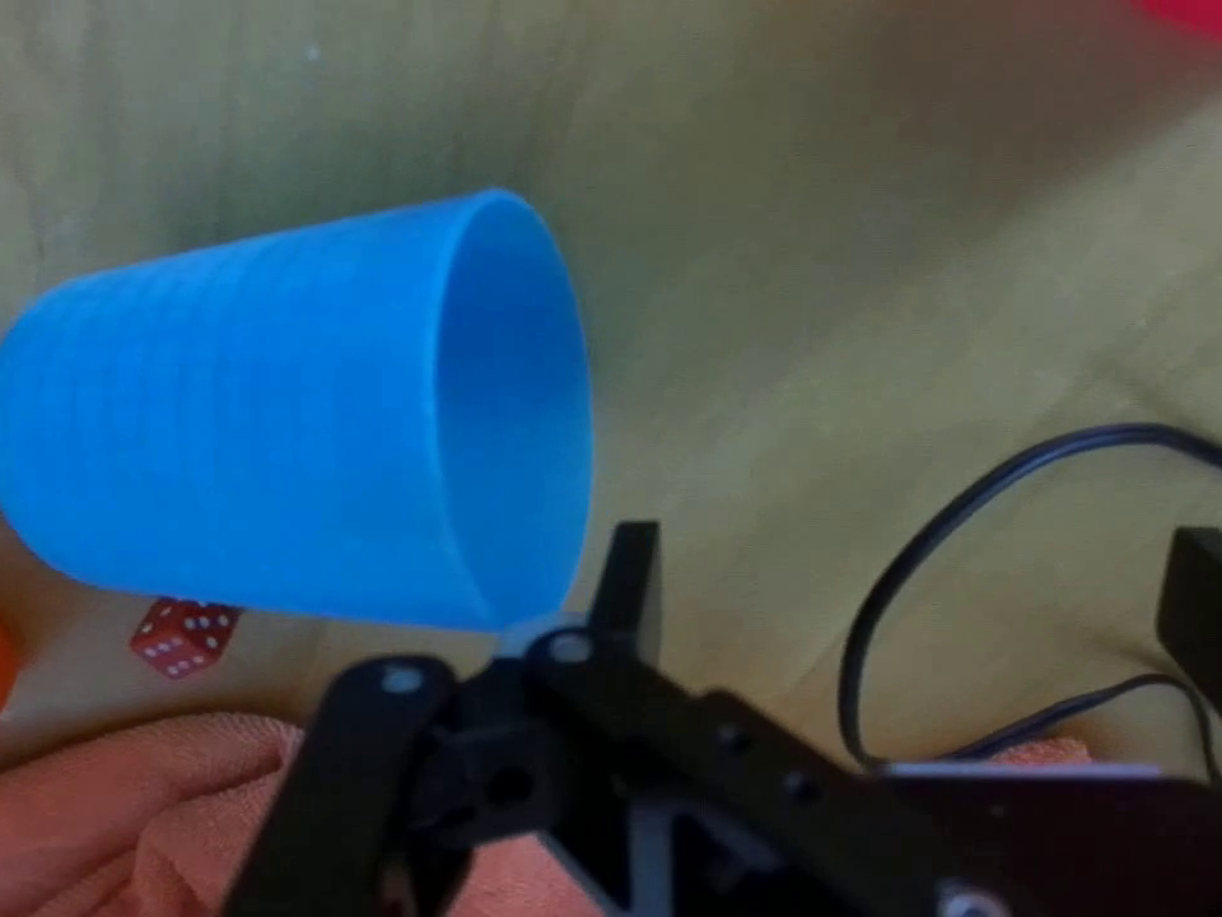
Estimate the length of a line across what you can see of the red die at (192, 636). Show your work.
True span ≈ 2.0 cm
Endpoints: (147, 614), (222, 652)
Apparent span = √((222 - 147)² + (652 - 614)²) = 84 px
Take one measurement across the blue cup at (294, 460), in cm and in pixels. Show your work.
True span ≈ 6.2 cm
Endpoints: (251, 238), (325, 615)
Apparent span = √((325 - 251)² + (615 - 238)²) = 384 px
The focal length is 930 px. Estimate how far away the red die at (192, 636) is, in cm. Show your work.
Distance from the camera = focal length × true span / apparent span = 930 × 2.0 / 84 = 22.1 cm
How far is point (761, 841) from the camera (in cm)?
7.9
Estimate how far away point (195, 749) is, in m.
0.259
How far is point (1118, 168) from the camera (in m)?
0.183
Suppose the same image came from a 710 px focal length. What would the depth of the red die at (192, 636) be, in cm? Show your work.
Distance from the camera = focal length × true span / apparent span = 710 × 2.0 / 84 = 16.9 cm
